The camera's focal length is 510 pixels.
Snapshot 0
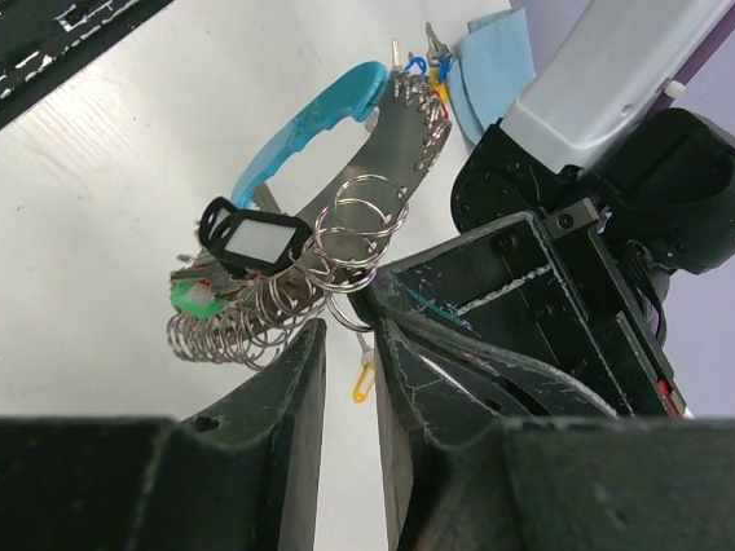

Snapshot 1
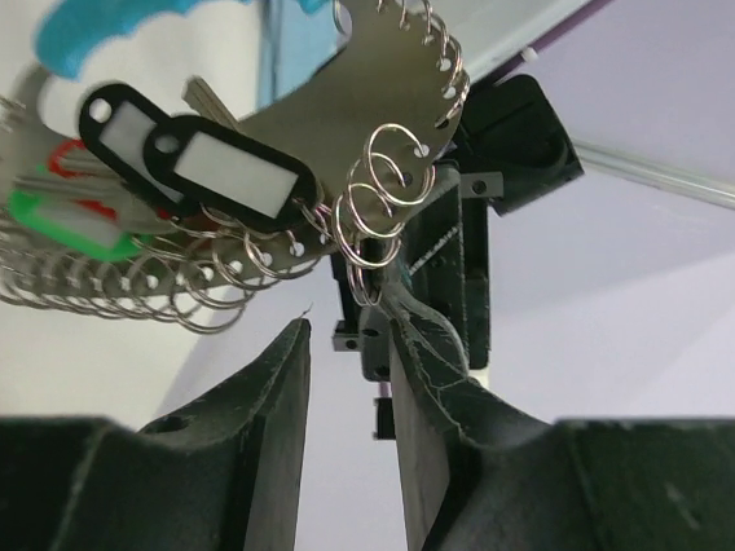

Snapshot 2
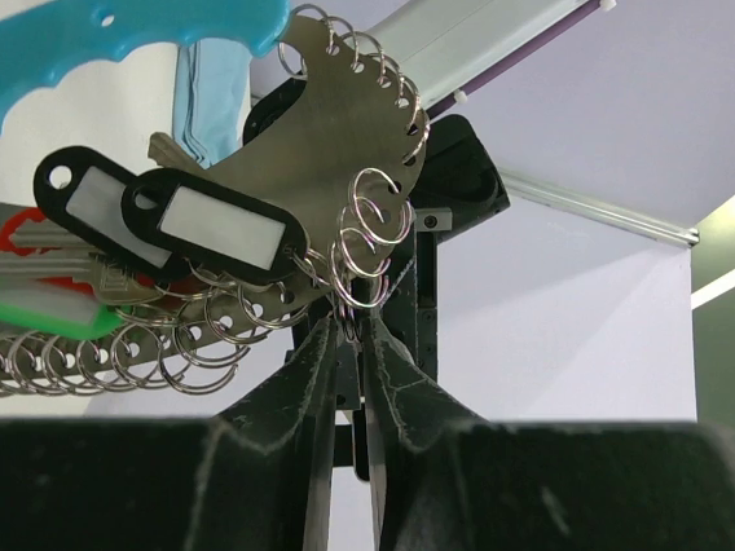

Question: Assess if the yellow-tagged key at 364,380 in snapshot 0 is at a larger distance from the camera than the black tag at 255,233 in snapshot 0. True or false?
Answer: True.

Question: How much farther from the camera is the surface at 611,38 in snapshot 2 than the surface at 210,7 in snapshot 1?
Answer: 9.4 inches.

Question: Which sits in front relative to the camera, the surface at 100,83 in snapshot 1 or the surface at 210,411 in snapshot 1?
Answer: The surface at 210,411 in snapshot 1.

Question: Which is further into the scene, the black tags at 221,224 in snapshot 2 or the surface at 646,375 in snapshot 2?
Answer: The surface at 646,375 in snapshot 2.

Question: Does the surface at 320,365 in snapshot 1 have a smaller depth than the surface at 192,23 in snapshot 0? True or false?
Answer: False.

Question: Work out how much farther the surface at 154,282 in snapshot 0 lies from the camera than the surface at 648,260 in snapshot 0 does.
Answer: 6.8 inches.

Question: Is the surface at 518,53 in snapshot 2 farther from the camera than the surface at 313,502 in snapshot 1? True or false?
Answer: False.

